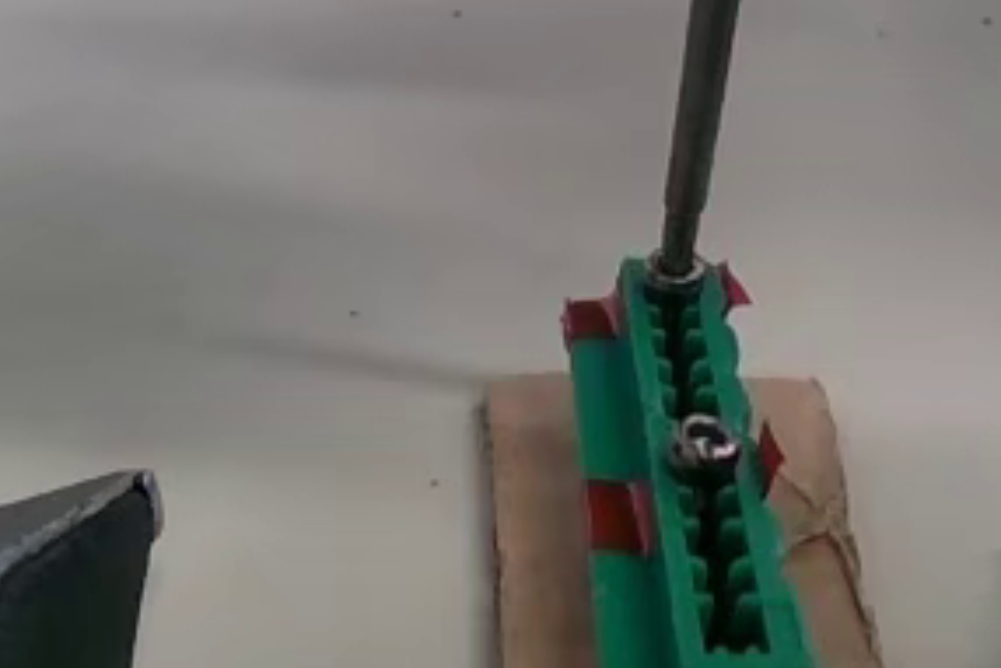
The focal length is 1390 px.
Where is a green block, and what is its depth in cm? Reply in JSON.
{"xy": [708, 666], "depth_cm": 8.7}
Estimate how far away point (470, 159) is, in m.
0.153
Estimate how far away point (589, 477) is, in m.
0.102
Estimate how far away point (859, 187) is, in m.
0.149
